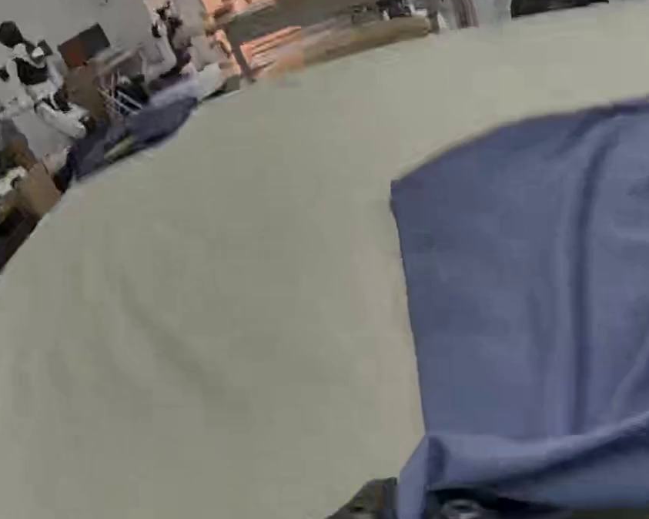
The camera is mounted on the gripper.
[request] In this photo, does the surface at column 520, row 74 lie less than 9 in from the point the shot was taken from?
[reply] no
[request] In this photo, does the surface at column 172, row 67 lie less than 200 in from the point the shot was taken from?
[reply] yes
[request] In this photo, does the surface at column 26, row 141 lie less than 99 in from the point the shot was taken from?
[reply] no
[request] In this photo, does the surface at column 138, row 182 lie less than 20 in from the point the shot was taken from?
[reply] no
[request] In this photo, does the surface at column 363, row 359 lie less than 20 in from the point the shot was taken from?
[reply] yes
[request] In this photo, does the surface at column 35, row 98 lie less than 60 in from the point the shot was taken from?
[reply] no
